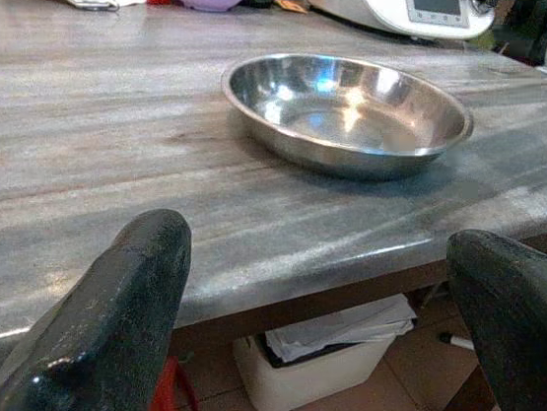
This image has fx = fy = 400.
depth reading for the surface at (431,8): 58.8 cm
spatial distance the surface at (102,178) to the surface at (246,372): 64.7 cm
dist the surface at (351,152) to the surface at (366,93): 13.2 cm
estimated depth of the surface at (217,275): 15.4 cm
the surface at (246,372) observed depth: 75.0 cm
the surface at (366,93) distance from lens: 31.8 cm
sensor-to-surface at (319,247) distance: 17.4 cm
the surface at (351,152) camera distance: 20.6 cm
